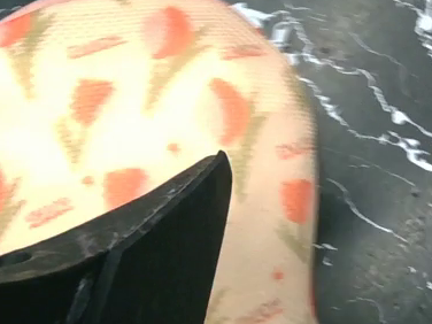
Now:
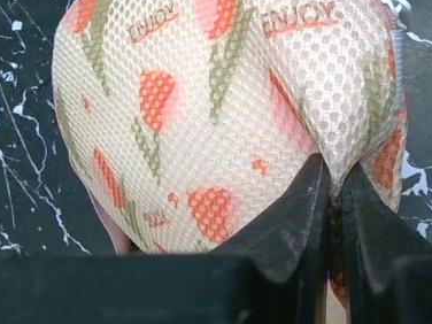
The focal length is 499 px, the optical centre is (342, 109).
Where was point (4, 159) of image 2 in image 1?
out of view
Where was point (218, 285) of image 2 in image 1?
on the gripper
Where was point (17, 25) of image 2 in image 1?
out of view
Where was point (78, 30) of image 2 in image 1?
moved
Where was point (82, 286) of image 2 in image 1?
on the gripper
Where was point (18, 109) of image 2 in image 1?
out of view
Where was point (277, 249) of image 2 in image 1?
on the gripper
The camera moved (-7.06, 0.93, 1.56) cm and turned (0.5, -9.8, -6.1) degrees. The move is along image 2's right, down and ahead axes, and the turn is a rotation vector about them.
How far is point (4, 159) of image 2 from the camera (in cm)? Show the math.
In image 1: out of view, so can't triangulate
Estimated depth ~ 27.6 cm
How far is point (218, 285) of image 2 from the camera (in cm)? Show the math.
In image 1: it moves with the camera, so can't triangulate
Estimated depth ~ 3.8 cm
